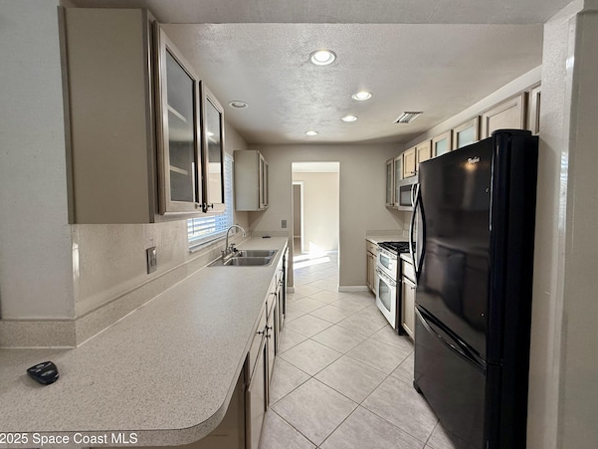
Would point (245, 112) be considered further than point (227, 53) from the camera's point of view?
Yes

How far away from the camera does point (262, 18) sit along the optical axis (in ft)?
3.60

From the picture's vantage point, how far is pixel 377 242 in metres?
3.68

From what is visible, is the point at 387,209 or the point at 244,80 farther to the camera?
the point at 387,209

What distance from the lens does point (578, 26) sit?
1012mm

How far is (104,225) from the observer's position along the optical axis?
1.22 meters

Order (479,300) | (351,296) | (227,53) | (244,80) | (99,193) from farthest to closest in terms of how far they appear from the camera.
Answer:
(351,296), (244,80), (227,53), (479,300), (99,193)

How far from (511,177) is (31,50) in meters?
2.01

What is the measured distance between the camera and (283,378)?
2169mm

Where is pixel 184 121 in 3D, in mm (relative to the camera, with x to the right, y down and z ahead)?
(-558, -504, 1309)

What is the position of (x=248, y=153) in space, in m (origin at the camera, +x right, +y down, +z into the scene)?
(-0.64, -0.90, 3.38)

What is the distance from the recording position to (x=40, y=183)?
101 cm

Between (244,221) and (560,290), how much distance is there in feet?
11.3

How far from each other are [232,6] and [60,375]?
1.44m

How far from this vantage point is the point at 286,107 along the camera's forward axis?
99.4 inches

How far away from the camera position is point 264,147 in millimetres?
4251

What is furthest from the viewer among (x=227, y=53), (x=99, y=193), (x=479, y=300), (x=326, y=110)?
(x=326, y=110)

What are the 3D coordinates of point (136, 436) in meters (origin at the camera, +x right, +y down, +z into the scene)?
(-0.39, 0.52, 0.67)

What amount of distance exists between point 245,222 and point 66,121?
119 inches

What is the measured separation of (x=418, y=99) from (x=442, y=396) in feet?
7.52

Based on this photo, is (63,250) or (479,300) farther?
(479,300)

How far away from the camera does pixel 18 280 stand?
3.43ft

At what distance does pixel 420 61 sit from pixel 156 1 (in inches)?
59.3
